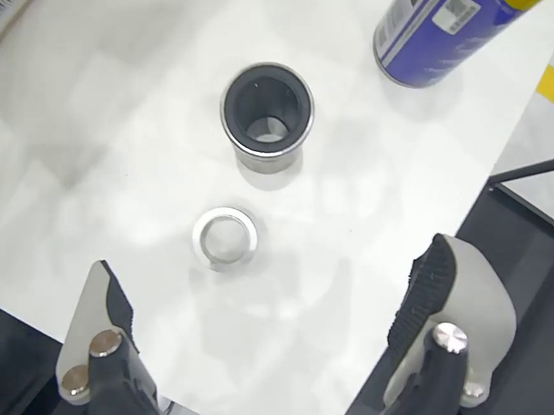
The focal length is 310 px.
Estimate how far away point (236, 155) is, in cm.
23.0
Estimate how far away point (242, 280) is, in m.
0.243
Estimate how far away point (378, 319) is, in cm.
24.7
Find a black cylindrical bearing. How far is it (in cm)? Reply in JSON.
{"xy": [266, 108], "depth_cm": 20.9}
